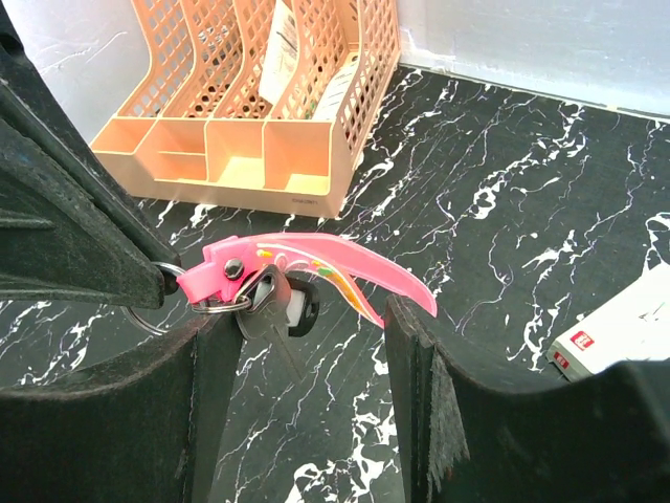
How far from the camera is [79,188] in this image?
0.11 metres

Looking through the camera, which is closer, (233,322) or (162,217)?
(233,322)

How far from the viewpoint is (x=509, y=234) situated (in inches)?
16.11

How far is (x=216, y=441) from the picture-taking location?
0.364ft

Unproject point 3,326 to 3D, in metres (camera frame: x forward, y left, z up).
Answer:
(0.512, 0.417, -0.089)

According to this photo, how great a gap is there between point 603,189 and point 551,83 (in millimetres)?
171

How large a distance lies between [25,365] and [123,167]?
0.26 metres

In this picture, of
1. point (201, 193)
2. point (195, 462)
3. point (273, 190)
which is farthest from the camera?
point (201, 193)

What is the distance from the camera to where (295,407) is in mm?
368

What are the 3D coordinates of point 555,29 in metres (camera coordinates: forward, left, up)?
(0.465, -0.251, 0.258)

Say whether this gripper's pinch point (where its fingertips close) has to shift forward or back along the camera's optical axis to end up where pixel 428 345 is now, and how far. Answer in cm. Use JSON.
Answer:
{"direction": "back", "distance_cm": 5.6}

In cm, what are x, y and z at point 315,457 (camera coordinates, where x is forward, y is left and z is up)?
(34.1, 1.7, -16.8)

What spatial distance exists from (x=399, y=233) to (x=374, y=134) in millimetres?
163

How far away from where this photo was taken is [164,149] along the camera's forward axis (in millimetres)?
527

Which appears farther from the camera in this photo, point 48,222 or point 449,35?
point 449,35

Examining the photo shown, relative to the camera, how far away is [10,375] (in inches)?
18.37

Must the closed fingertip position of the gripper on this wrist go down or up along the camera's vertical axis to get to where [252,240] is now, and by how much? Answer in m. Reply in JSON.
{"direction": "up", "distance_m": 0.022}

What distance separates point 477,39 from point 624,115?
0.659 ft

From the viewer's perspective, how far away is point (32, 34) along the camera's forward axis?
0.55 metres

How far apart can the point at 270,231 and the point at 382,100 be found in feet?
0.81

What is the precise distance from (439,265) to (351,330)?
108 mm

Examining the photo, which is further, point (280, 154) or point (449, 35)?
point (449, 35)

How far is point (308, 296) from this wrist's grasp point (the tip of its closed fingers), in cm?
1.0

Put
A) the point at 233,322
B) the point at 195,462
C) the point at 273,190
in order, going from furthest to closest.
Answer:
the point at 273,190 → the point at 233,322 → the point at 195,462

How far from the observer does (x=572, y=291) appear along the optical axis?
36.3 cm

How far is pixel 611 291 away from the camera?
0.35 meters

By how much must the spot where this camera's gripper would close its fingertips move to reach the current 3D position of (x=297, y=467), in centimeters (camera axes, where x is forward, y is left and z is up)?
(19.1, 2.3, -16.0)
